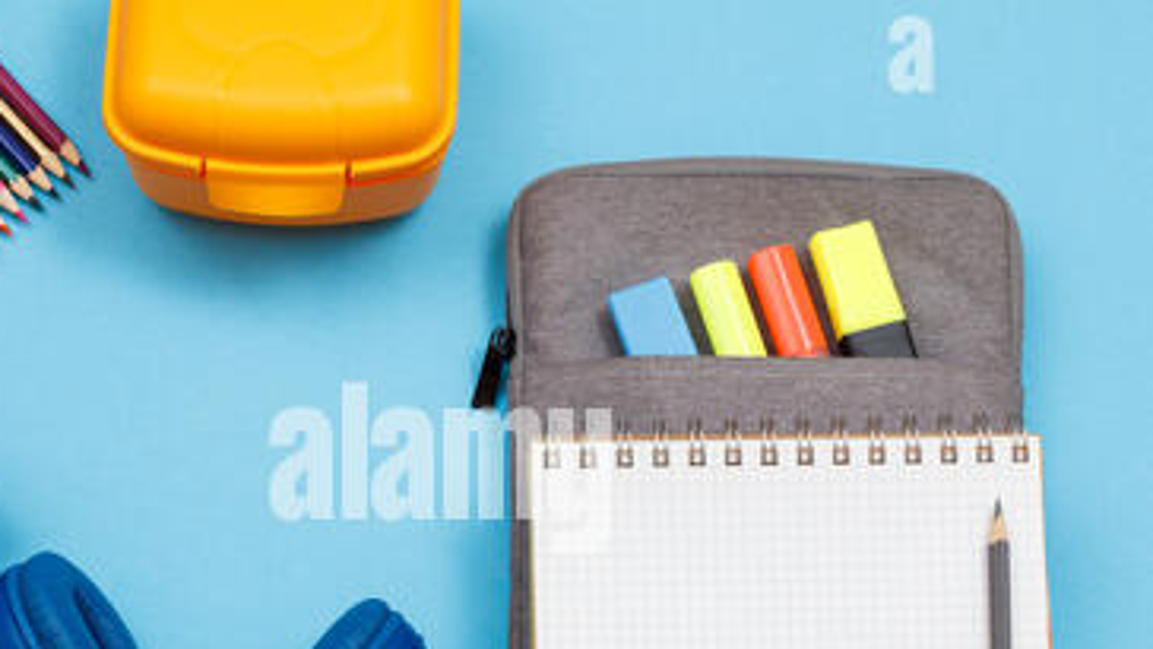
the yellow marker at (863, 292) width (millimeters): 24
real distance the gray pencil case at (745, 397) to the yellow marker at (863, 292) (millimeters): 54
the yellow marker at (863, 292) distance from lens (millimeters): 903
